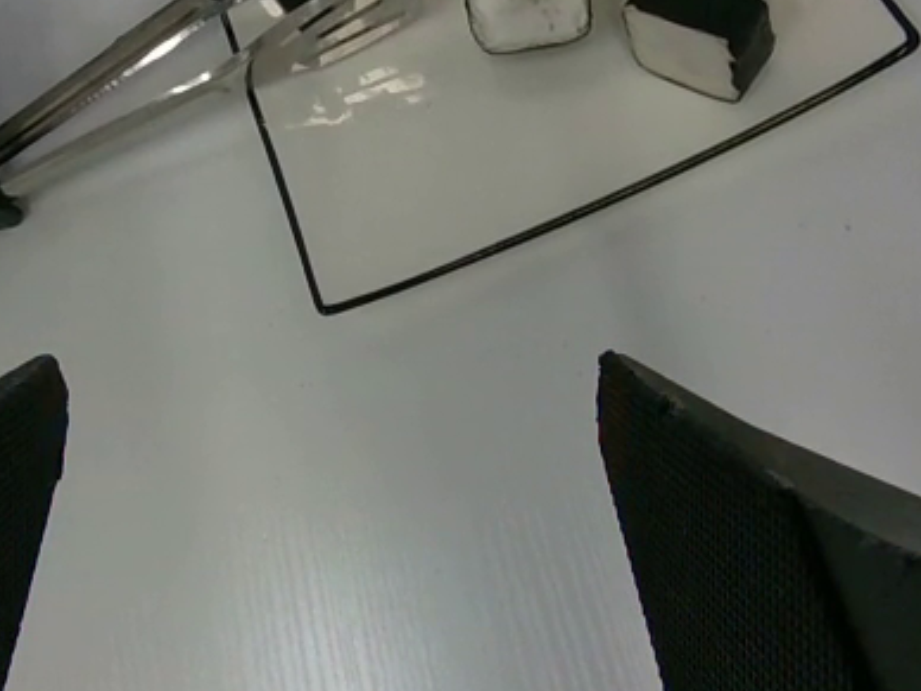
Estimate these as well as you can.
side shift to align with the white-and-black food cube located at (699, 27): right 11.5 centimeters
tool tip to the plate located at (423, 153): 21.8 centimeters
